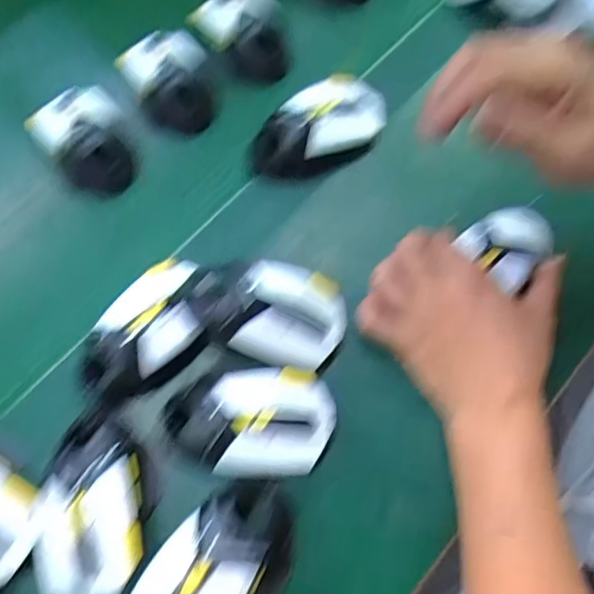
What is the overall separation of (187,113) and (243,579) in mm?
399

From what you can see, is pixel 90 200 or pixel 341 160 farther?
pixel 90 200

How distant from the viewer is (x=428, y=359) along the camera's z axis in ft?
1.21

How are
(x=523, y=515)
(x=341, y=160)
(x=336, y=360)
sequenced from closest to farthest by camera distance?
(x=523, y=515) < (x=336, y=360) < (x=341, y=160)

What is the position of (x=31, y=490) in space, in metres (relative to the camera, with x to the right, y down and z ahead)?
(-0.178, 0.130, 0.350)

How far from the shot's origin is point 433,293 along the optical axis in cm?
37.5

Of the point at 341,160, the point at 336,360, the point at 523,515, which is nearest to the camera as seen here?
the point at 523,515

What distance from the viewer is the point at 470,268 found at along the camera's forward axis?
38.1 centimetres

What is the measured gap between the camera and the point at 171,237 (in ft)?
1.71

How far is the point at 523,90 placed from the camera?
276 mm

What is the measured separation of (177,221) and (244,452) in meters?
0.26

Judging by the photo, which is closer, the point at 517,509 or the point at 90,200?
the point at 517,509

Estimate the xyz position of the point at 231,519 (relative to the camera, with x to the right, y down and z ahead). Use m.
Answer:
(-0.042, 0.144, 0.338)

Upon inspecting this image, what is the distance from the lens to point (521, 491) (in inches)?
13.21

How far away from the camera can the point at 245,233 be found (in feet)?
1.52

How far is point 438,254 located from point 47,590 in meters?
0.35

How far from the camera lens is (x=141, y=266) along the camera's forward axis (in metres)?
0.54

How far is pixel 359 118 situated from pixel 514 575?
0.36 metres

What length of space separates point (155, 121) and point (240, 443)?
326mm

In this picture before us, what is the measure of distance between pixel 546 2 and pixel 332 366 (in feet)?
1.45

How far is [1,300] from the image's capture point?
1.791 feet

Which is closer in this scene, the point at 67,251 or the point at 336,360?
the point at 336,360

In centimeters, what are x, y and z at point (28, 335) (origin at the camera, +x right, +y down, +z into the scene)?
(-28.7, 4.1, 55.8)
